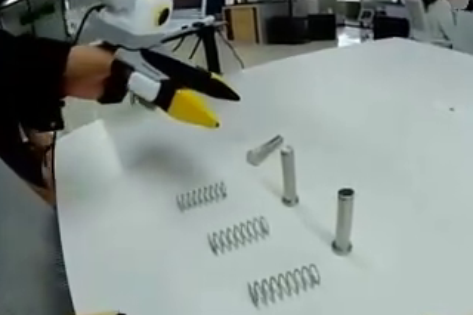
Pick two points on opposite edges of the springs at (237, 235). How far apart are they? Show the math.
Real size ≈ 5.7 cm
Opposite edges: (209, 246), (268, 224)
Apparent size = √((268 − 209)² + (246 − 224)²) = 63 px
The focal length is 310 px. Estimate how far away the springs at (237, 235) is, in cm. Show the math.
Distance from the camera = focal length × real size ÷ apparent size = 310 × 5.7 ÷ 63 = 28.0 cm
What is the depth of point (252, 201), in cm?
31.1
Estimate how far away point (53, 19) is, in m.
4.327
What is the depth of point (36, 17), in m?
4.124
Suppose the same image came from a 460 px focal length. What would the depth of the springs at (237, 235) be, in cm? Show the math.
Distance from the camera = focal length × real size ÷ apparent size = 460 × 5.7 ÷ 63 = 41.6 cm
